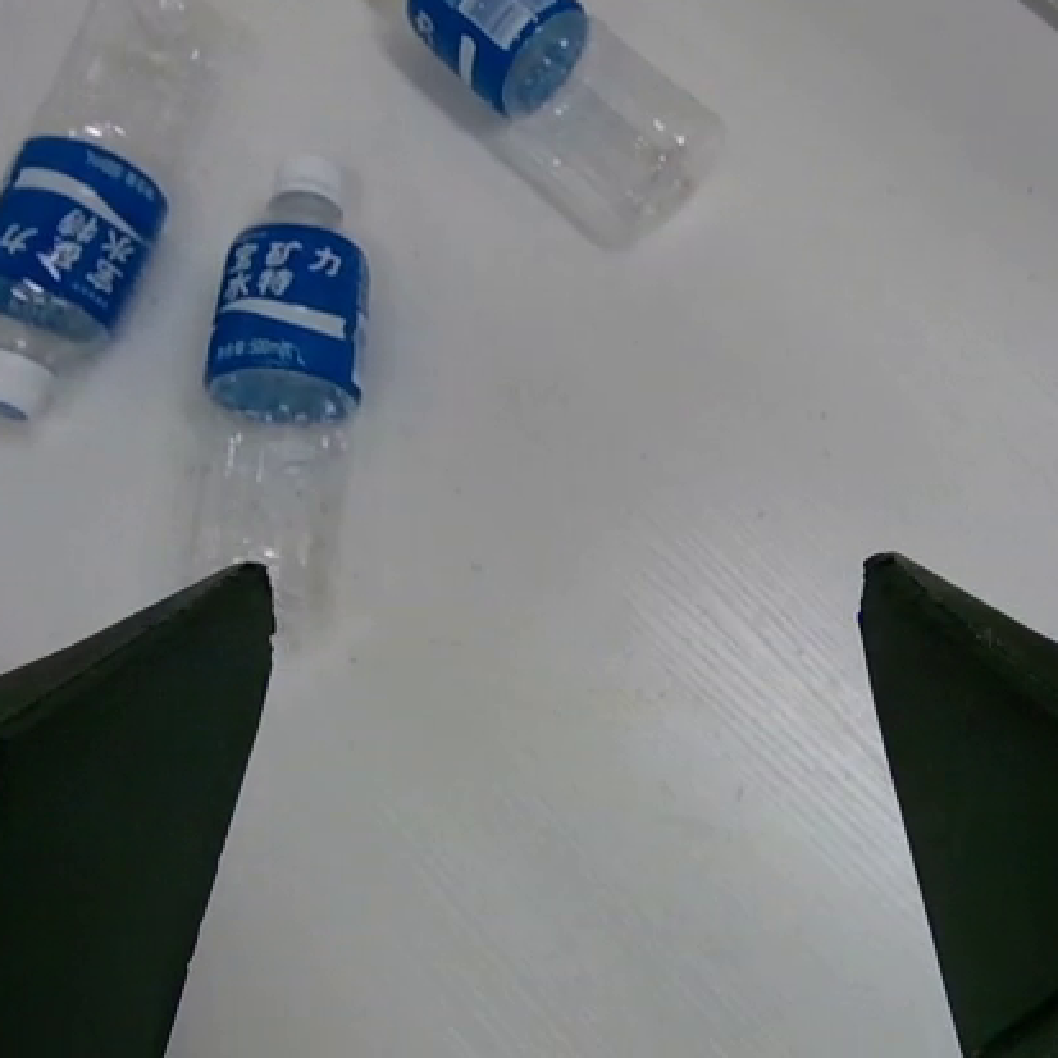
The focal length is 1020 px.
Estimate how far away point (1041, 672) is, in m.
0.097
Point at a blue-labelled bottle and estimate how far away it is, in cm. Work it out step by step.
Pixel: (293, 301)
Edge pixels: (208, 393), (356, 405)
Size in pixels = sqrt((356 - 208)^2 + (405 - 393)^2) = 148 px
Physical size ≈ 5.9 cm
Depth = focal length * physical size / size in pixels = 1020 * 5.9 / 148 = 40.7 cm
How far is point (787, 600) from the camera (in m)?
0.447
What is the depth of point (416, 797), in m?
0.403
